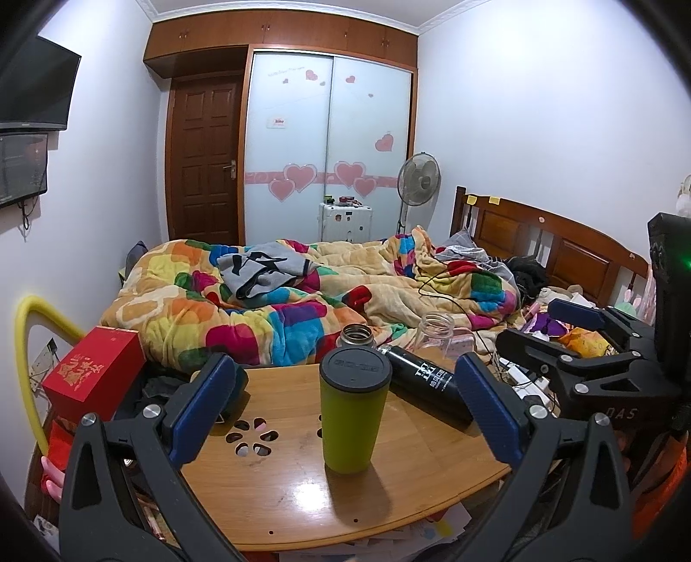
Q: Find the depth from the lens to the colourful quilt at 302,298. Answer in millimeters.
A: 820
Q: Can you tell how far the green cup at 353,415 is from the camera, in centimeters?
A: 21.6
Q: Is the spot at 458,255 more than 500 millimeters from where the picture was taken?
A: Yes.
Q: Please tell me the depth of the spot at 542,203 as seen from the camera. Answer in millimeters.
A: 1099
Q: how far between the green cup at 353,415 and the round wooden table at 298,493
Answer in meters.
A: 0.158
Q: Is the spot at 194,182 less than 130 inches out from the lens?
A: Yes.
